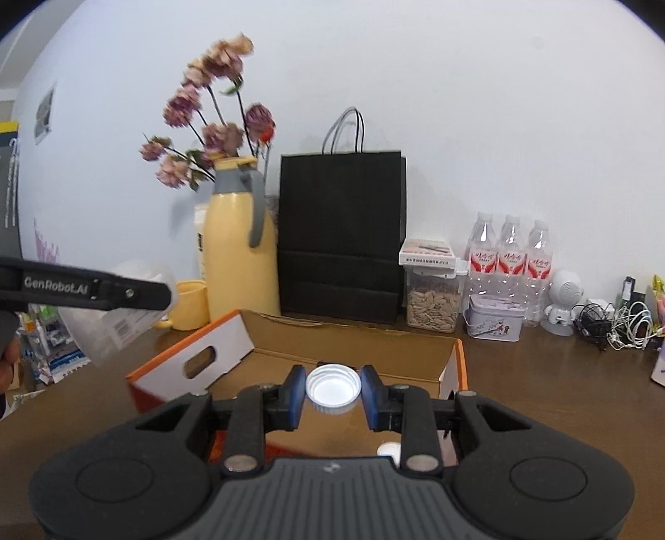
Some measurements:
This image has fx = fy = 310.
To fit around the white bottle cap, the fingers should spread 2.2 cm.
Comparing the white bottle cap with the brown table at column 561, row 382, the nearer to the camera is the white bottle cap.
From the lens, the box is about 42.8 cm away.
